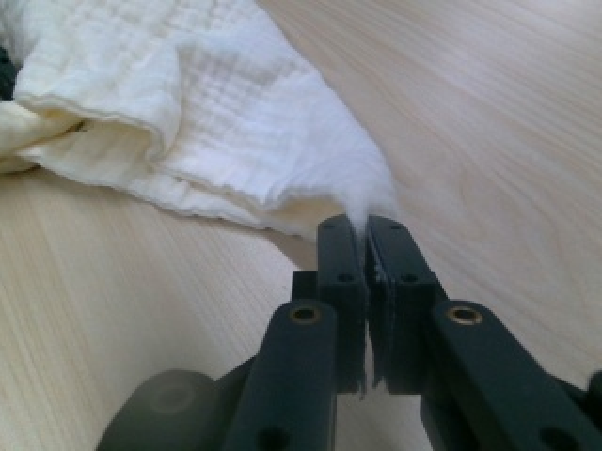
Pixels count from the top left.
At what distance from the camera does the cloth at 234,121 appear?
182mm.
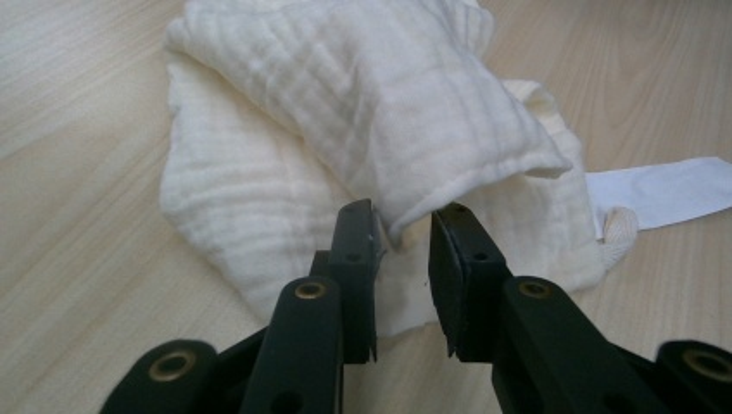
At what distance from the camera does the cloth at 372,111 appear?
100mm.
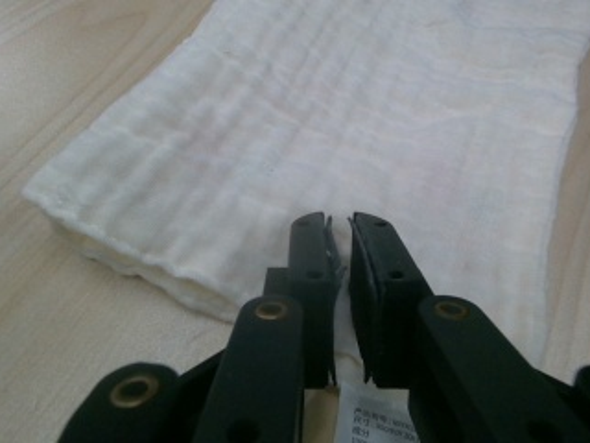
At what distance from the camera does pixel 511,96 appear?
157mm.
